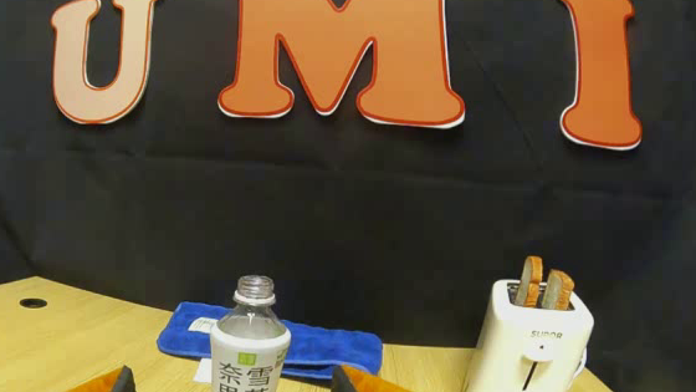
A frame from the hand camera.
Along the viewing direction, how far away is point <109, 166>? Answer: 63.1 cm.
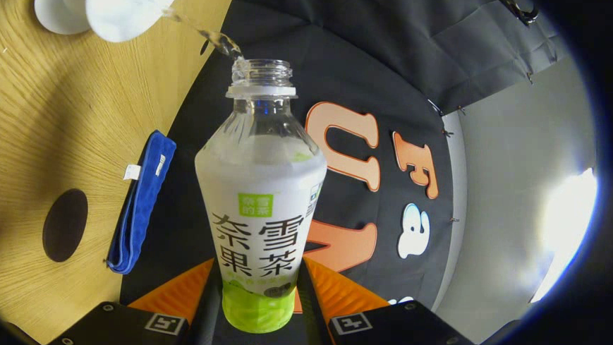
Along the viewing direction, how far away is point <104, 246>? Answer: 24.4 cm.
